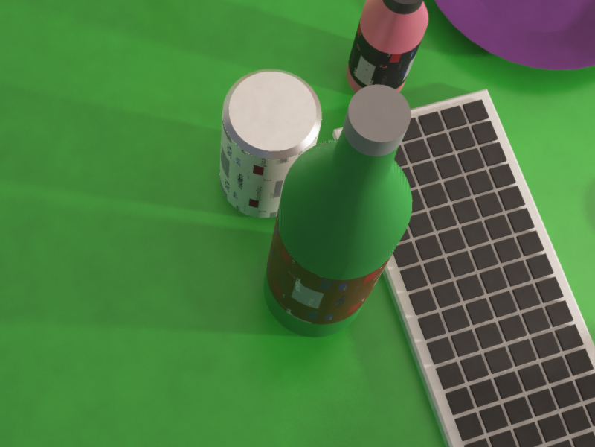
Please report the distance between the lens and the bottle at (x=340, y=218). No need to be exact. ~56 cm
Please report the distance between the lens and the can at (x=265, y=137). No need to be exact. ~68 cm
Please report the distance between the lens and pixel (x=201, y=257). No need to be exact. ~77 cm
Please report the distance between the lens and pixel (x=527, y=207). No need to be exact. ~80 cm
